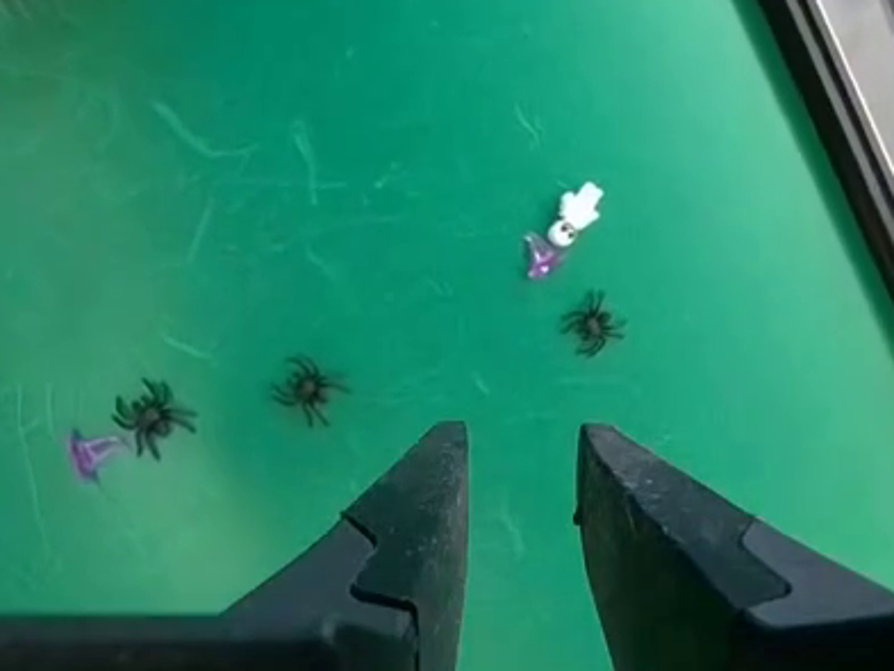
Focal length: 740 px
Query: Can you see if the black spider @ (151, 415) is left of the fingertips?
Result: Yes
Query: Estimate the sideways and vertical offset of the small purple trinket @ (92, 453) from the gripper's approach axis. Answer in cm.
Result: 17.2 cm to the left / 10.1 cm down
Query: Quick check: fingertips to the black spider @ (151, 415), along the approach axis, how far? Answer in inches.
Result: 7.6 in
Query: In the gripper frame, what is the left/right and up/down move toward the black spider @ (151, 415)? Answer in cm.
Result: 14.9 cm to the left / 8.8 cm down
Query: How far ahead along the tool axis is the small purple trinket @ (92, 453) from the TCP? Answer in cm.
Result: 18.1 cm
